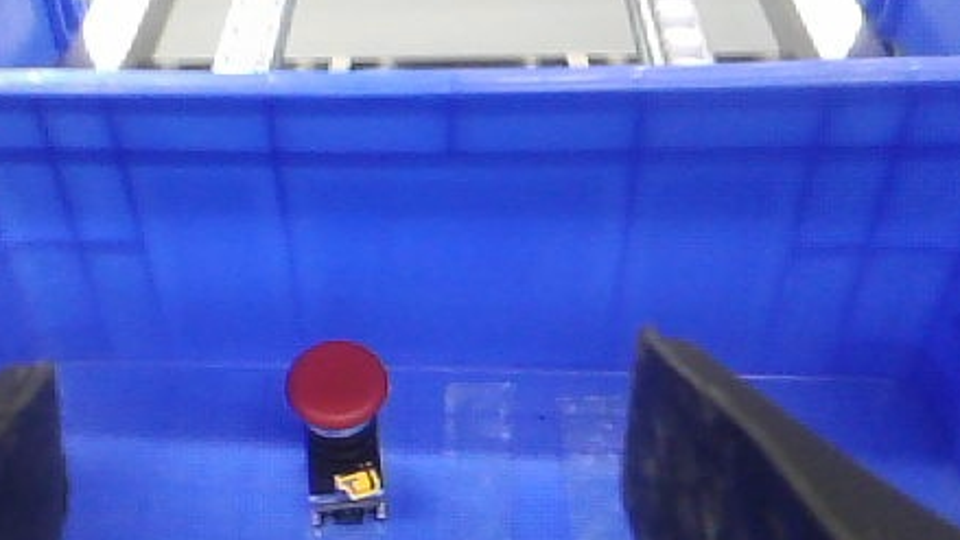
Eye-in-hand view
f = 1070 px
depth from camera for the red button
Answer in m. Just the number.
0.396

